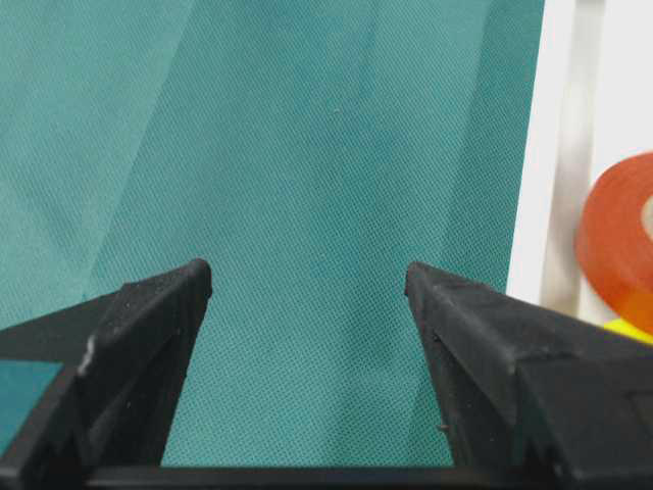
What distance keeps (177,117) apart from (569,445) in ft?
0.680

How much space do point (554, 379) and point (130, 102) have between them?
0.687 ft

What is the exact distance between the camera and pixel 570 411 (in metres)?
0.079

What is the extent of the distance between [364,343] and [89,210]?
0.358 ft

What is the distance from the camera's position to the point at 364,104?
26.3cm

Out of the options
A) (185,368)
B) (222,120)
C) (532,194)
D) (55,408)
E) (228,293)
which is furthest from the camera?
(222,120)

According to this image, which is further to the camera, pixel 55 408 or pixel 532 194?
pixel 532 194

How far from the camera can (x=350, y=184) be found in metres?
0.252

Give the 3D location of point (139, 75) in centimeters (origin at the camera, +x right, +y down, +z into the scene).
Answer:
(-7.1, -6.9, 25.6)

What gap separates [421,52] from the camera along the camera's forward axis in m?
0.273

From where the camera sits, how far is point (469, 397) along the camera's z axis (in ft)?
0.409

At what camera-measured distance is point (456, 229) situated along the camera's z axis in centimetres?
25.1

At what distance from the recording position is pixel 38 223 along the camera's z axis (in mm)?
234

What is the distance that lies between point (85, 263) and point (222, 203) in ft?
0.173

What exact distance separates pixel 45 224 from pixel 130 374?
0.491 feet

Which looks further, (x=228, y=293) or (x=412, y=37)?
(x=412, y=37)

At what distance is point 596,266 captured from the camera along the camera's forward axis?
23.1 centimetres

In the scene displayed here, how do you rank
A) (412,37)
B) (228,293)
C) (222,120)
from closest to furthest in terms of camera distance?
(228,293) < (222,120) < (412,37)

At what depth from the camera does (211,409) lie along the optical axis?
22.1cm

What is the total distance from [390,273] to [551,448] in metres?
0.163

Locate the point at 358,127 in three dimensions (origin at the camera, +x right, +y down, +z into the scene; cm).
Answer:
(1.4, -5.0, 26.0)

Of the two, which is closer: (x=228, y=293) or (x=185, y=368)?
(x=185, y=368)

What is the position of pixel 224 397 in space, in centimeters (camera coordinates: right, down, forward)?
(-3.3, 4.8, 22.3)
